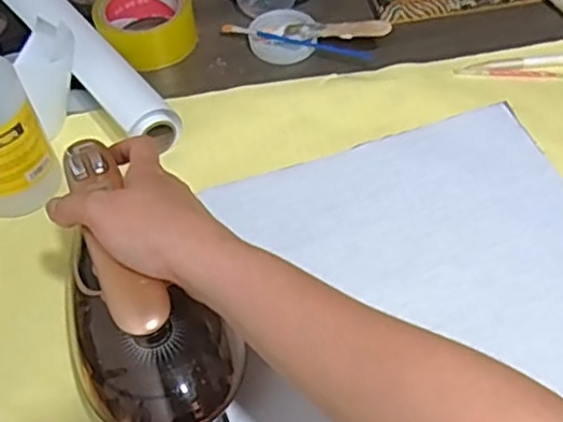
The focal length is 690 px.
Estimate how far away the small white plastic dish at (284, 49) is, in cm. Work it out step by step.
Edges: (250, 49), (314, 50)
Physical size ≈ 6.7 cm
Size in the image = √((314 − 250)² + (50 − 49)²) = 64 px
Depth = focal length × physical size / size in the image = 690 × 6.7 / 64 = 72.2 cm
